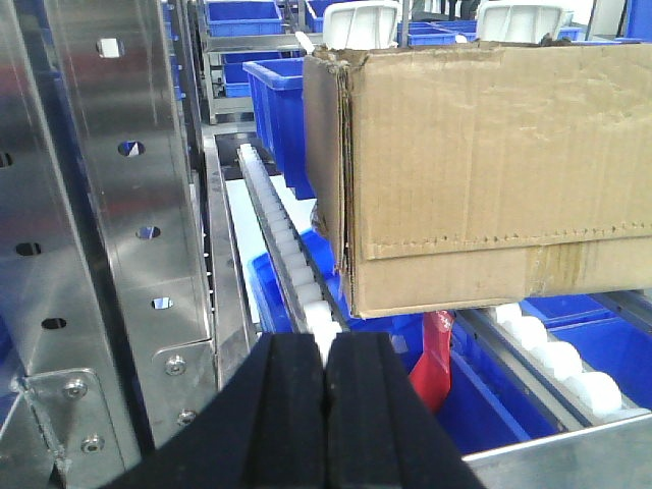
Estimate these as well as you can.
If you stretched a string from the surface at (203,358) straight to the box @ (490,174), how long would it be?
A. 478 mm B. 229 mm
B.
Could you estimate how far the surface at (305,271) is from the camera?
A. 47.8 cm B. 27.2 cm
A.
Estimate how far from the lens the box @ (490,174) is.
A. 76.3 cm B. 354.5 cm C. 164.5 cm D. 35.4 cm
D.
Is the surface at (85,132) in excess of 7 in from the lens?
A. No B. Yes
B.
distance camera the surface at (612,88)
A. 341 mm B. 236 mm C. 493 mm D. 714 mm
A.
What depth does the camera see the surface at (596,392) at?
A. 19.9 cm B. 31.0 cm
B.
